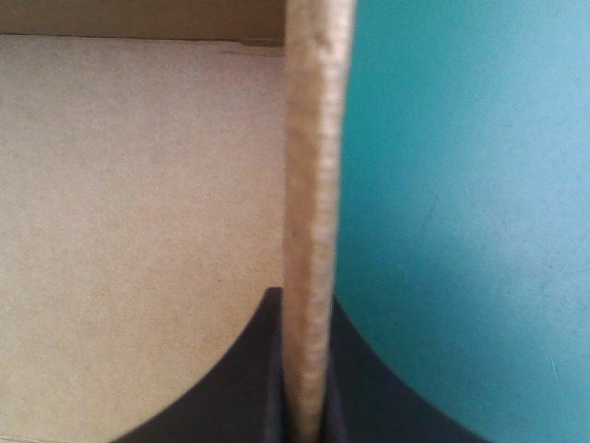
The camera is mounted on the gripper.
- Tell me the distance between the surface at 472,416 and the surface at 231,382. I need it in m. Number only.
= 0.254
- The surface at 231,382 — depth, in m? Number only.
= 0.075
- please estimate depth for the surface at 339,317
I need it in m. Number only.
= 0.100
- Q: distance between the surface at 284,358 and the surface at 339,317, in m? Number only.
= 0.021
